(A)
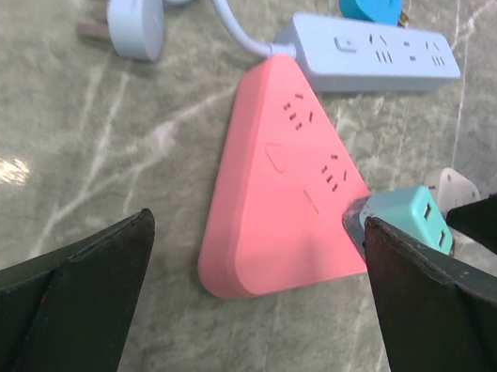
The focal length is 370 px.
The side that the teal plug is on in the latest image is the right.
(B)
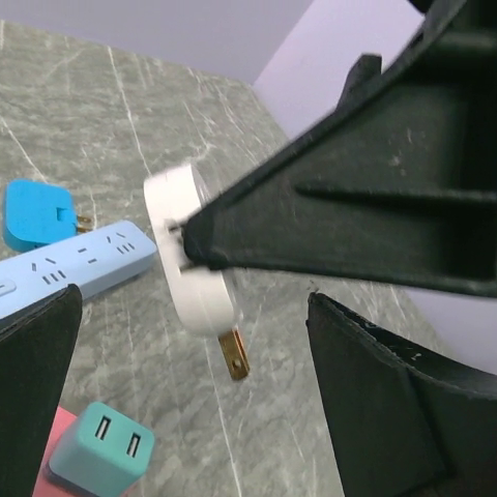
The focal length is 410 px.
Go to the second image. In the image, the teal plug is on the left.
